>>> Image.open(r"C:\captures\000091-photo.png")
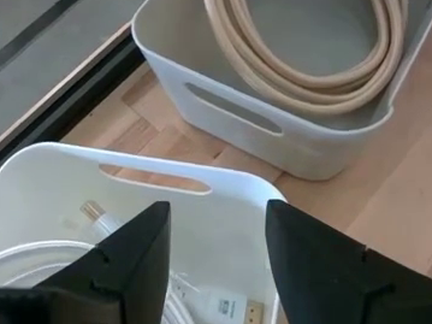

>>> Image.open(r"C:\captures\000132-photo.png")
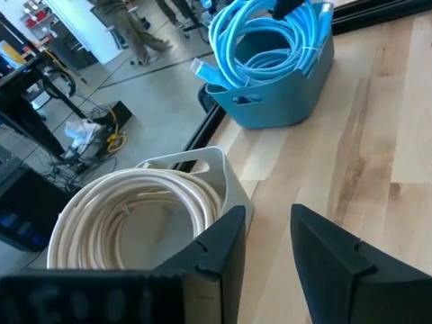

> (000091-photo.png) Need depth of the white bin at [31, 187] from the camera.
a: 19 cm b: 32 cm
a: 19 cm
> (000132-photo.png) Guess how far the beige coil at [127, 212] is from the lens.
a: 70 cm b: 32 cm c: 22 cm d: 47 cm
b: 32 cm
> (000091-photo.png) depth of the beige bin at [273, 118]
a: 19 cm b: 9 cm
a: 19 cm
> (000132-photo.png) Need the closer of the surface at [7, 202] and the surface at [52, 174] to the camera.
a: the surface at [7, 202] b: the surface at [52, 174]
a: the surface at [7, 202]
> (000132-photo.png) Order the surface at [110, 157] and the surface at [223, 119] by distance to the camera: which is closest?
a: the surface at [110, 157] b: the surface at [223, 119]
b: the surface at [223, 119]
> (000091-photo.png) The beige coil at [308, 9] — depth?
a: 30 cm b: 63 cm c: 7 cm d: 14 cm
a: 30 cm
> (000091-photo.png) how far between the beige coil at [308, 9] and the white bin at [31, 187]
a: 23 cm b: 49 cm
a: 23 cm
